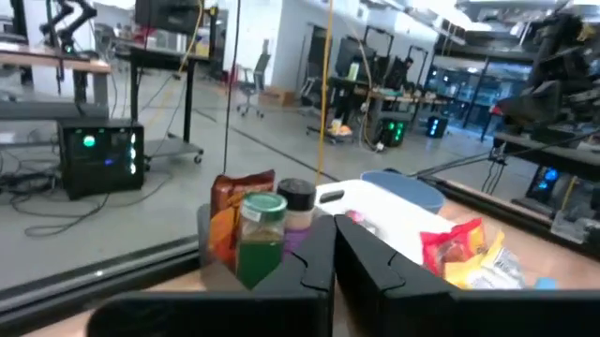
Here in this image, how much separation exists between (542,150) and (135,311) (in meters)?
1.202

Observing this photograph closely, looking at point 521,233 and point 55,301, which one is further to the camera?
point 521,233

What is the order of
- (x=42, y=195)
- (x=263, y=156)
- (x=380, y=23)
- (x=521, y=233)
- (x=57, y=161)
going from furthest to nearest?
1. (x=380, y=23)
2. (x=263, y=156)
3. (x=57, y=161)
4. (x=42, y=195)
5. (x=521, y=233)

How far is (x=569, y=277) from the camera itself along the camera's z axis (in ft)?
1.600

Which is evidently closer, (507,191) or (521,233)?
(521,233)

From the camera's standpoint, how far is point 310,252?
0.246 ft

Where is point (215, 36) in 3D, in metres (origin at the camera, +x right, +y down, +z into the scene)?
(-0.720, -1.121, 2.496)

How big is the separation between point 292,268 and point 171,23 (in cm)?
254.0

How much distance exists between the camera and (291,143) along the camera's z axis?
13.419 ft

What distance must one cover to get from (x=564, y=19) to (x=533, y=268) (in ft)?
2.900

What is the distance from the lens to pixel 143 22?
200.8cm

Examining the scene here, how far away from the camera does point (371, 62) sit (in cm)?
459.8

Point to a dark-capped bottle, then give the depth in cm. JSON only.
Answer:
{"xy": [297, 197], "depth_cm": 32.4}

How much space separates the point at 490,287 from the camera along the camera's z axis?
0.771 ft

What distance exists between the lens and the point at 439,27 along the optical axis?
15.936ft

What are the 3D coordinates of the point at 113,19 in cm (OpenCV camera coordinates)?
(-279.0, -226.0, 445.0)

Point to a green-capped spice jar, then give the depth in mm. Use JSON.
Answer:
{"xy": [262, 229], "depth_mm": 286}

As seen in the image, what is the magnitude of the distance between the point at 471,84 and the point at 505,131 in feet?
14.790

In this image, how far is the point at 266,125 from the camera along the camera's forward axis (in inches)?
187.47
